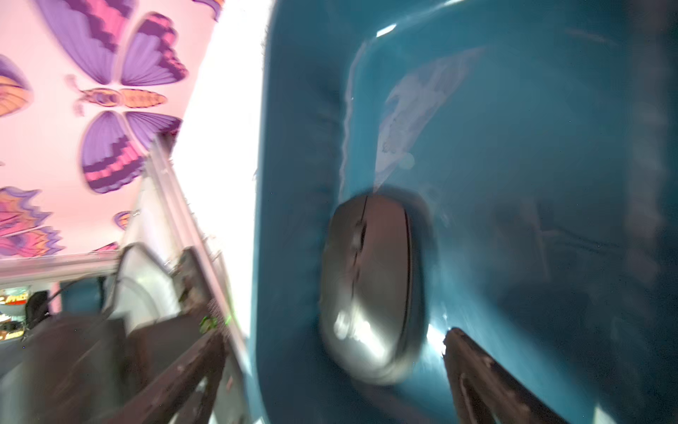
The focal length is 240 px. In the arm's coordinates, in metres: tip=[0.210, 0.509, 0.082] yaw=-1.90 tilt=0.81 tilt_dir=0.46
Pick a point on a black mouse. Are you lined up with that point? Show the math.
Black mouse: pixel (366, 280)
Going straight down, the gripper lands at: (373, 319)
Gap right in the image ≈ -0.005 m
Gap up in the image ≈ 0.017 m
Image right, in the arm's axes = (cos(yaw), sin(yaw)) = (cos(-1.90), sin(-1.90)) = (-0.323, -0.946)
Image up, in the arm's axes = (-sin(yaw), cos(yaw)) = (0.946, -0.323)
Move = gap right × image right + gap up × image up = -0.005 × (-0.323, -0.946) + 0.017 × (0.946, -0.323) = (0.018, -0.001) m
New position = tip + move = (0.210, 0.509) + (0.018, -0.001) = (0.228, 0.508) m
Length of the move = √(0.018² + (-0.001)²) = 0.018 m
Lined up (within 0.02 m)? 0.018 < 0.02, so yes
